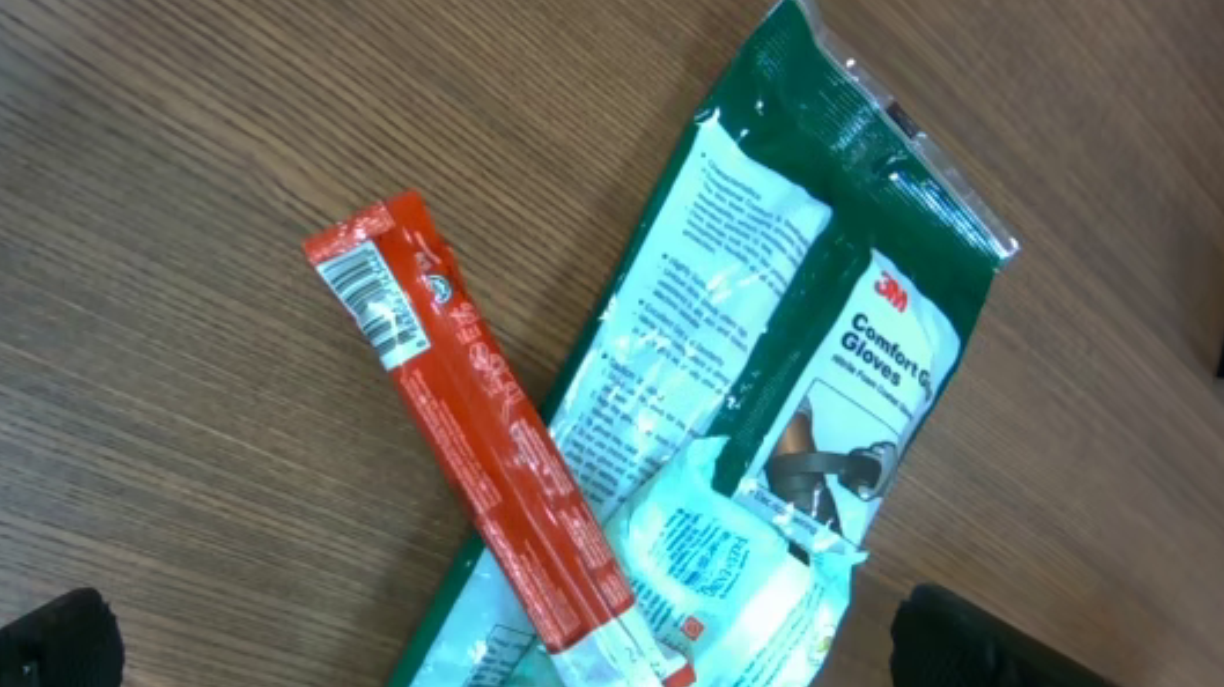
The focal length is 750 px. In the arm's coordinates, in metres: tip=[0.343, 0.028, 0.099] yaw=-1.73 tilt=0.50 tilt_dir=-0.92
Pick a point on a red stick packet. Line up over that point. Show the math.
Red stick packet: at (382, 260)
Where the gripper would land: (357, 450)
Error right in the picture ≈ 0.005 m
Error up in the picture ≈ 0.050 m
Picture right, in the arm's axes = (cos(yaw), sin(yaw)) = (cos(-1.73), sin(-1.73)) = (-0.159, -0.987)
Picture up, in the arm's axes = (-sin(yaw), cos(yaw)) = (0.987, -0.159)
Move = error right × picture right + error up × picture up = 0.005 × (-0.159, -0.987) + 0.050 × (0.987, -0.159) = (0.049, -0.013) m
Target = tip + move = (0.343, 0.028) + (0.049, -0.013) = (0.392, 0.015) m
Distance to move = √(0.049² + (-0.013)²) = 0.051 m
Lined up to begin with (within 0.02 m)? 0.051 ≥ 0.02, so no
